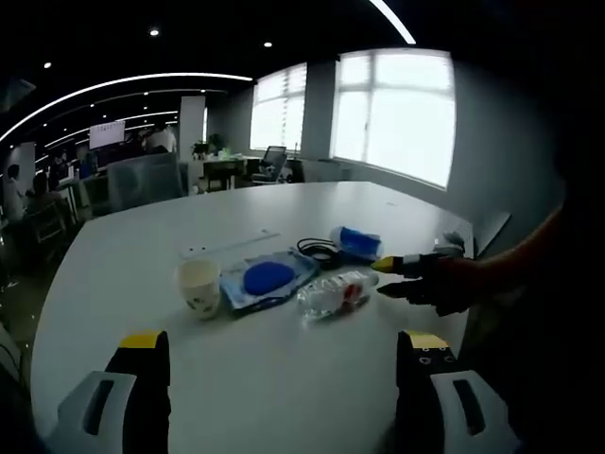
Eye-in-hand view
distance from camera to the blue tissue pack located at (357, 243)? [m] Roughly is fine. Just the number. 0.51
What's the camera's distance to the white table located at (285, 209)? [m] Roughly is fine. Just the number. 0.80
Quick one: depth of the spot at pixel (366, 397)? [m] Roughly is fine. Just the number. 0.19
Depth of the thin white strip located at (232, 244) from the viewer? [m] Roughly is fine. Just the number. 0.53
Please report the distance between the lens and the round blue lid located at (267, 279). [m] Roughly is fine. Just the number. 0.39
